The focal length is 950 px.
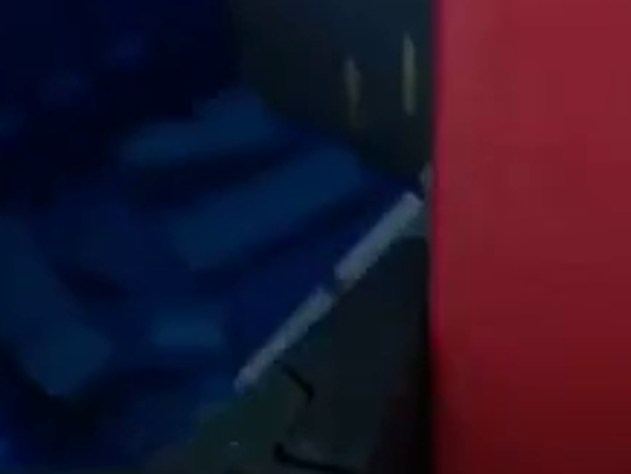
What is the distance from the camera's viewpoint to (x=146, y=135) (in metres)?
0.447

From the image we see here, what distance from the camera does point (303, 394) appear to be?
0.239 ft

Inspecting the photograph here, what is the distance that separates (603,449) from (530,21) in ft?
0.133

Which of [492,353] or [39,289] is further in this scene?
[39,289]

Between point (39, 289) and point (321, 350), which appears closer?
point (321, 350)

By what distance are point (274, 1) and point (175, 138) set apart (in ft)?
0.260

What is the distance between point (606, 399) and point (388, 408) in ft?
0.074

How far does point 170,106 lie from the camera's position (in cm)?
45.4

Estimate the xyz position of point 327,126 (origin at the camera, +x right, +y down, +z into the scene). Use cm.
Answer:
(0.6, -5.2, 44.6)

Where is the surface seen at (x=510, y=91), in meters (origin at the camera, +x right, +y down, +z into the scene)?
(0.019, -0.014, 0.089)

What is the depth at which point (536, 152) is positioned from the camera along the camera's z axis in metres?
0.087

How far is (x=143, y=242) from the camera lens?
0.427 m

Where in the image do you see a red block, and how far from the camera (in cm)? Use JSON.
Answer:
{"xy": [588, 303], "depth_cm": 8.4}

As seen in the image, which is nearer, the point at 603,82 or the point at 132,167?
the point at 603,82

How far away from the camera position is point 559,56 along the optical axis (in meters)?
0.088

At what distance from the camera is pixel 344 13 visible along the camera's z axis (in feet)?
1.239

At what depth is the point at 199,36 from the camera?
17.32 inches

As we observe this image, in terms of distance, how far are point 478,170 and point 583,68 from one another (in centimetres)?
1.4
